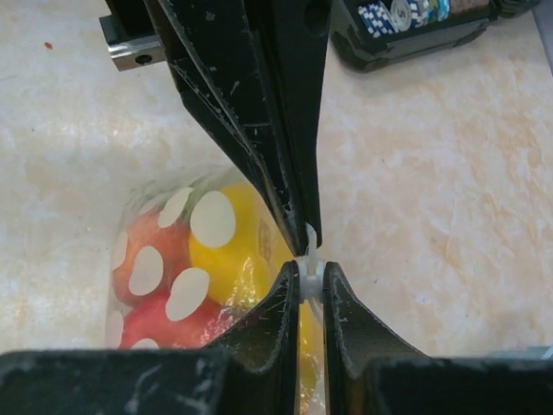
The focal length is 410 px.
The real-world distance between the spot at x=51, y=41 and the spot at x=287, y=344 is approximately 40.5 cm.
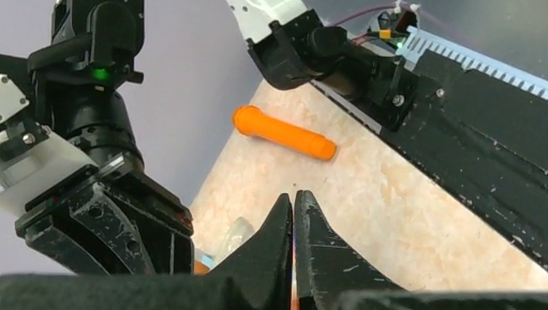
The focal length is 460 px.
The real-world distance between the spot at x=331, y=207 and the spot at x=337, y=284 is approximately 49.6 cm.
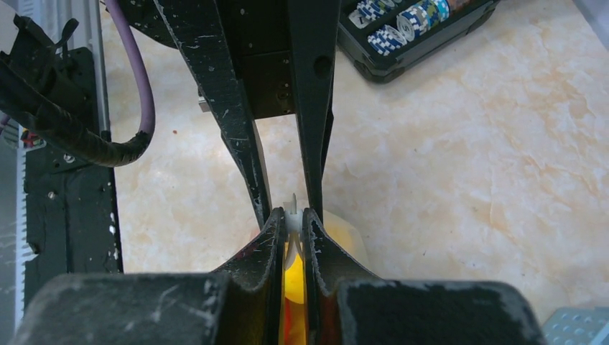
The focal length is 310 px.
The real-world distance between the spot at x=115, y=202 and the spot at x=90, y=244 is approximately 5.9 cm.
